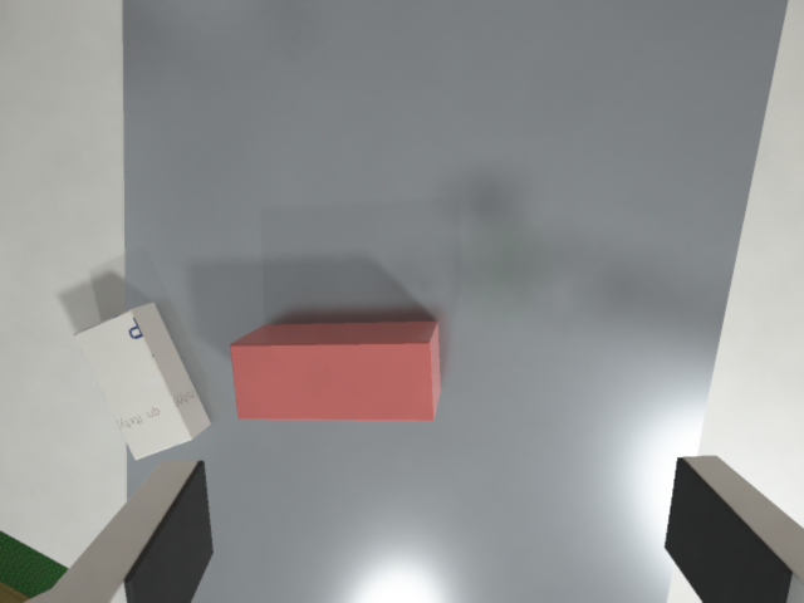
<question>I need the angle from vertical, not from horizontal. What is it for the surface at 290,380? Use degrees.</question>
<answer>90</answer>
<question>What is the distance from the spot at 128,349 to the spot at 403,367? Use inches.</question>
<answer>5.5</answer>
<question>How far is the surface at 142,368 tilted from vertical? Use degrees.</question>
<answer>90</answer>
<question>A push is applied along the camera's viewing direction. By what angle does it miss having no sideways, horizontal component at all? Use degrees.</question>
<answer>13</answer>
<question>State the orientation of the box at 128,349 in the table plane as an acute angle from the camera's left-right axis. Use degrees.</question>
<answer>67</answer>
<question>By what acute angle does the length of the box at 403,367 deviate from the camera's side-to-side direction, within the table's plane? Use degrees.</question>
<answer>3</answer>
